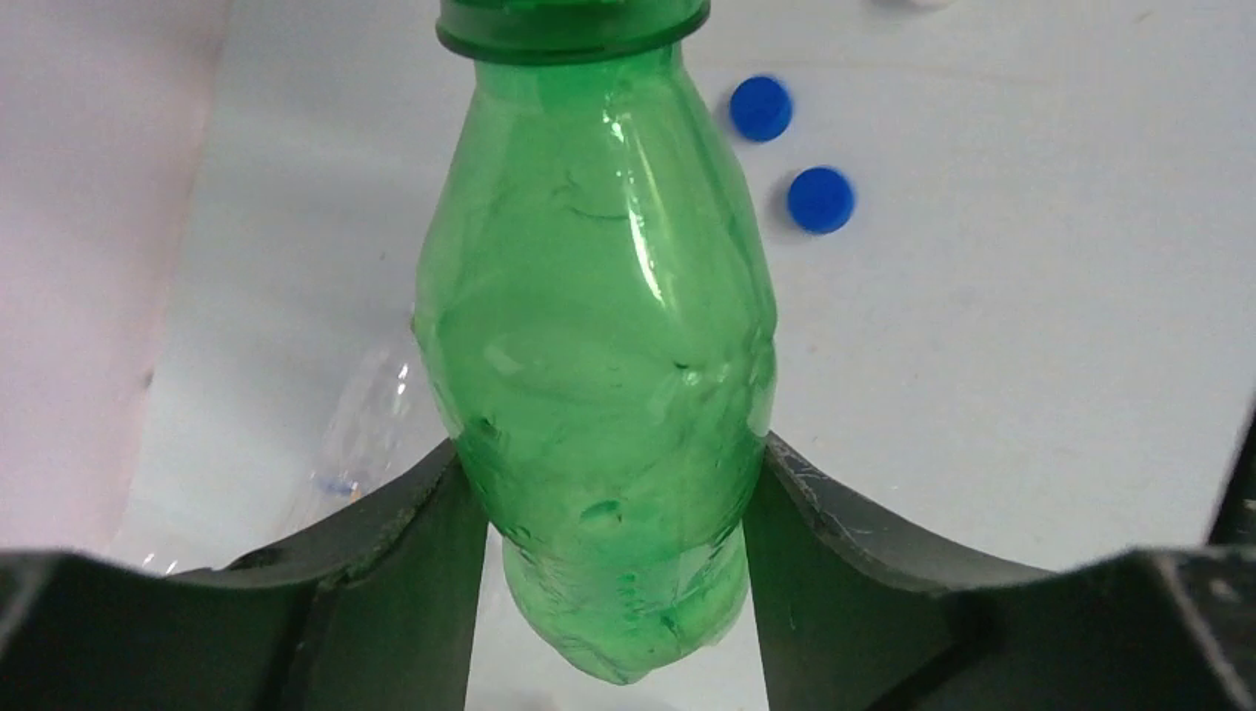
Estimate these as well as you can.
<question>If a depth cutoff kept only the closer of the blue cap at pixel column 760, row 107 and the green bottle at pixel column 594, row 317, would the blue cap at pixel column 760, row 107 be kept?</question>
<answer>no</answer>
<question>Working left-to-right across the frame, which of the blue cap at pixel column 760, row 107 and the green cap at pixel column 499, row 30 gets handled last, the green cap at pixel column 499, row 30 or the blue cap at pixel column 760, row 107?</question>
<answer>the blue cap</answer>
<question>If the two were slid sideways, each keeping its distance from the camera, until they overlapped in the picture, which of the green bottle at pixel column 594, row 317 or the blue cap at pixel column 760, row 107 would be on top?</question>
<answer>the green bottle</answer>
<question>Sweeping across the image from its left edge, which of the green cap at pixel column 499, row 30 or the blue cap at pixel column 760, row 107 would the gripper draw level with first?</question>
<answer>the green cap</answer>
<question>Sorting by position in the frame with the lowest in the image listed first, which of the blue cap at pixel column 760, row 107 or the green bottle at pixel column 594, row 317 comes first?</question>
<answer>the green bottle</answer>
